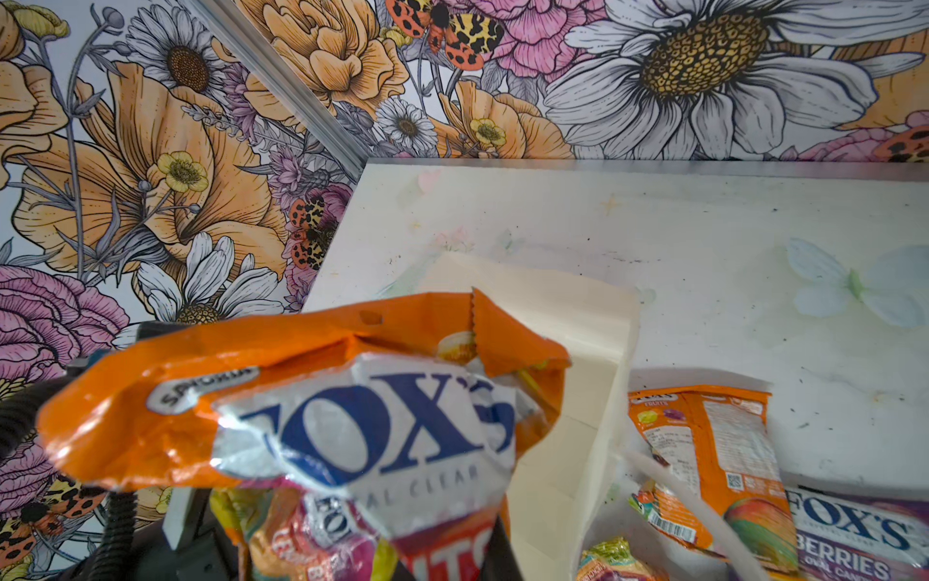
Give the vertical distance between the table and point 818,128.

It's 3.1 cm up.

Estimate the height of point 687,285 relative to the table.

Its height is 0.0 cm.

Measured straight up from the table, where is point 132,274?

It's 24.2 cm up.

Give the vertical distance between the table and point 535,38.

Its height is 17.2 cm.

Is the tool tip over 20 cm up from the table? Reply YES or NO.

YES.

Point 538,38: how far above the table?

Its height is 17.1 cm.

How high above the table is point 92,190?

Its height is 31.8 cm.

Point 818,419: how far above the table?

Its height is 0.0 cm.

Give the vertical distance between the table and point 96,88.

Its height is 35.9 cm.

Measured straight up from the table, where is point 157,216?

Its height is 24.8 cm.

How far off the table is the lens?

The camera is at 43.7 cm.

